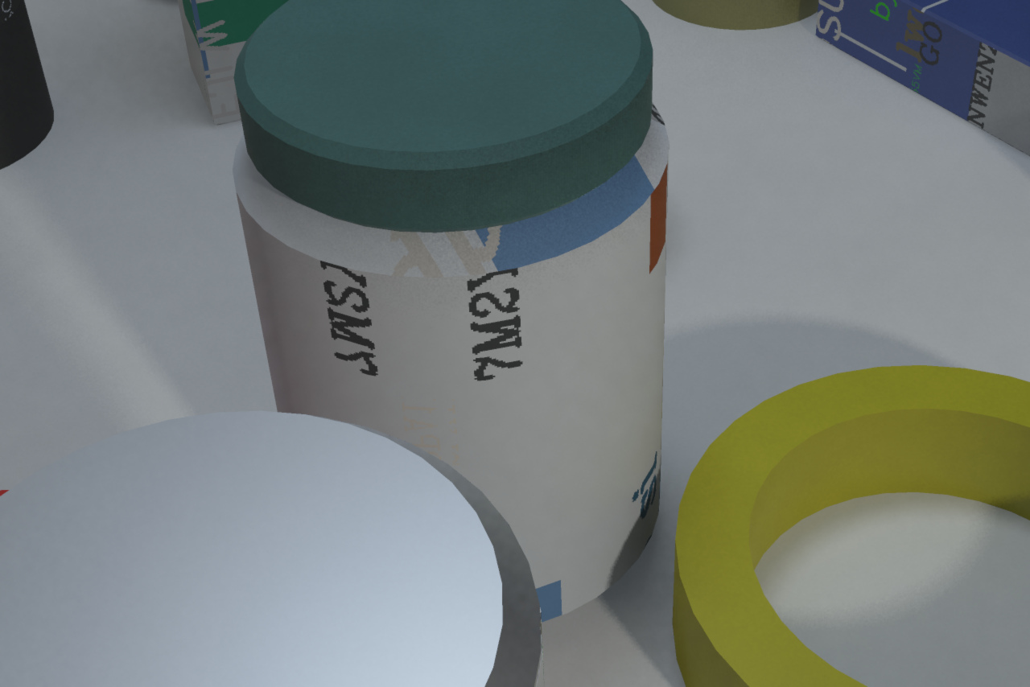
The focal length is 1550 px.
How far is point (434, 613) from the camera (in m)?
0.167
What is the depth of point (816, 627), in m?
0.303
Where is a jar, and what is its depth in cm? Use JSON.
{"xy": [471, 252], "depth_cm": 24.4}
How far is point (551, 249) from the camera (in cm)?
24.6
